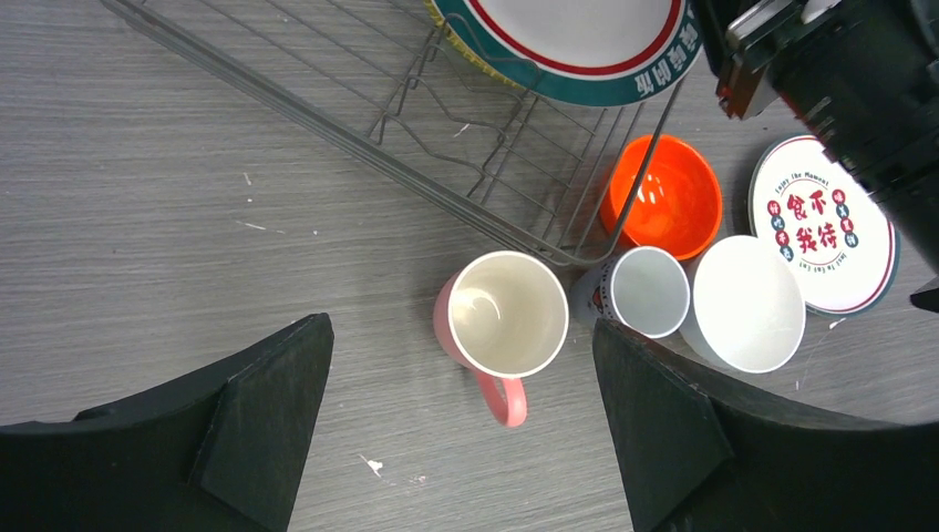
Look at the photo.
1. Of the two objects the orange-red bowl at <662, 198> and the pink mug at <511, 316>, which is at the greater distance from the gripper's fingertips? Format: JSON
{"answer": "orange-red bowl"}
2. Which horizontal side of the small grey-blue mug at <648, 290> does the robot's hand occupy in the photo? Format: JSON
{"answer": "left"}
3. In the photo, is the white bowl at <745, 303> right or left of the pink mug at <511, 316>? Format: JSON
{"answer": "right"}
